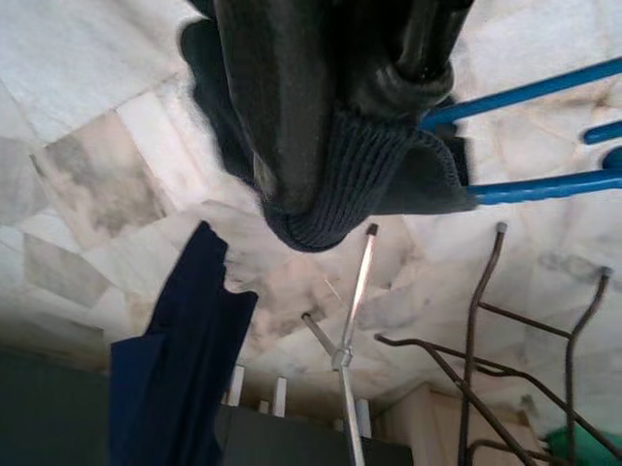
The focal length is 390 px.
Prompt: Does this frame include the garment? True or false?
Response: True.

